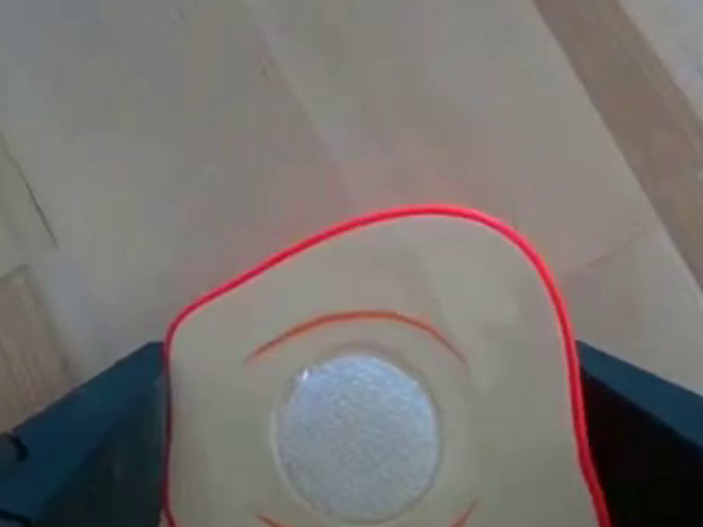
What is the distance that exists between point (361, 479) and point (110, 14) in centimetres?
8.7

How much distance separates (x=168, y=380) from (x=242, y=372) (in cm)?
1.1

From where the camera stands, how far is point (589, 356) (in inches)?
3.96

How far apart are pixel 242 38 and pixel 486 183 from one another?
0.048 m

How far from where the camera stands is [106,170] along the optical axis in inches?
4.58

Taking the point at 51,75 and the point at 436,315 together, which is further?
the point at 51,75

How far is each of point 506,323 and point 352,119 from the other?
0.047m

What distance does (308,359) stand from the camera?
0.305 feet

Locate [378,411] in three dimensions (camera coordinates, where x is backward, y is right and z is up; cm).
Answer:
(-9.0, 0.3, -1.9)

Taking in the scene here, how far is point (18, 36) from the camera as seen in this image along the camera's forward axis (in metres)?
0.117

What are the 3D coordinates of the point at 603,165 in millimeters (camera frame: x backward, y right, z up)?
(-122, 42, 17)

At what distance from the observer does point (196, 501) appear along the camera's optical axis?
0.094 meters

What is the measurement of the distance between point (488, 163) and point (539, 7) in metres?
0.029

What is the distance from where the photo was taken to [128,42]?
118 mm

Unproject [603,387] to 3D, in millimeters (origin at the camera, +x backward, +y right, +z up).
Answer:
(-90, 31, -15)

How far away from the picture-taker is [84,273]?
11.5cm

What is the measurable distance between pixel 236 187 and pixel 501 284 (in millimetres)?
49

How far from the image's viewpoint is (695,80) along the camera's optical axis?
12.5 centimetres

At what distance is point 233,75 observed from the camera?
0.119m

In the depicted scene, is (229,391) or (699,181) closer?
(229,391)

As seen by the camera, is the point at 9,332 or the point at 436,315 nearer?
the point at 436,315
